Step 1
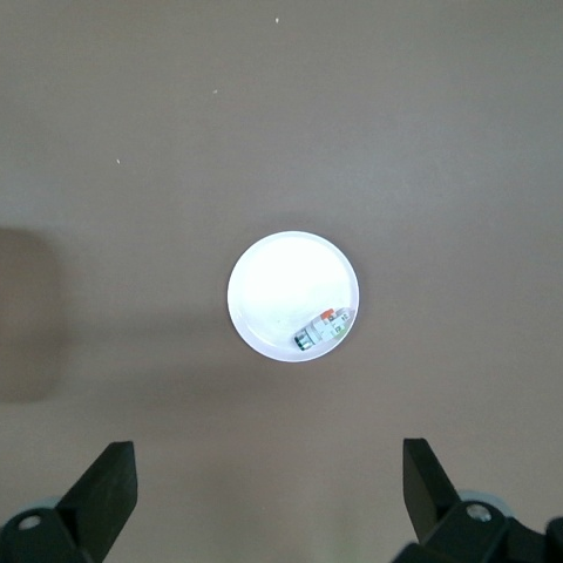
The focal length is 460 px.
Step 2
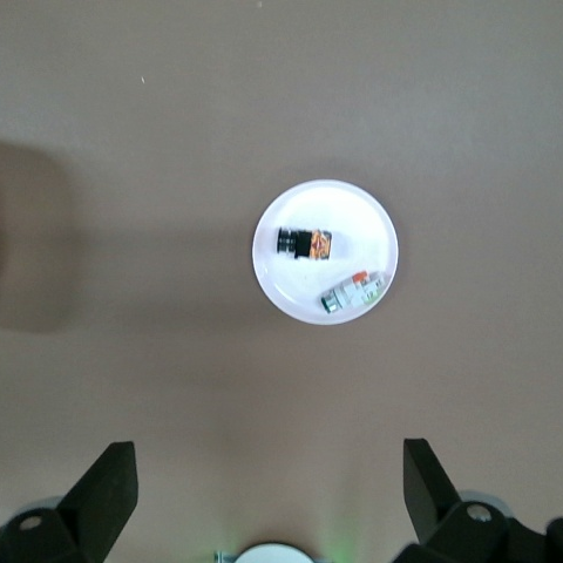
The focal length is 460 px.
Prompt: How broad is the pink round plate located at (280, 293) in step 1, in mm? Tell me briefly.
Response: Best guess: 187 mm.

